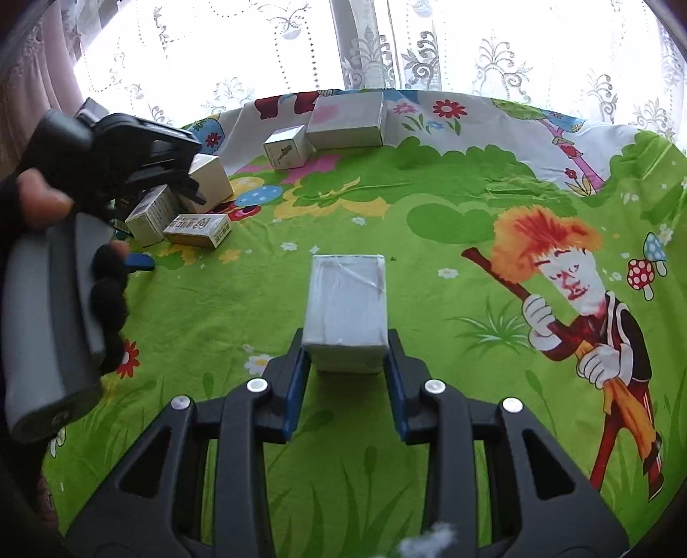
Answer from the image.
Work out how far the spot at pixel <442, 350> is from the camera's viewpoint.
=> 0.124 m.
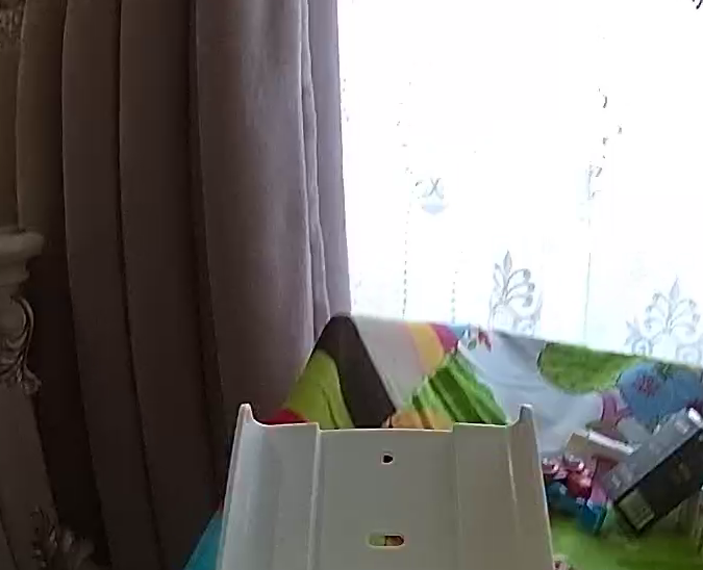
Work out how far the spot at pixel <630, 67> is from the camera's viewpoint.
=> 0.584 m.
